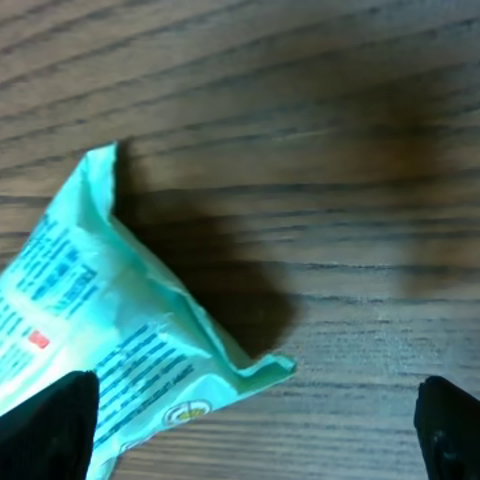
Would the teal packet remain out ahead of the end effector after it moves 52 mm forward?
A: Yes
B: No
B: No

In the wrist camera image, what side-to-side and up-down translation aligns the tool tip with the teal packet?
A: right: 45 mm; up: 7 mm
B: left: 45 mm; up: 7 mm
B: left: 45 mm; up: 7 mm

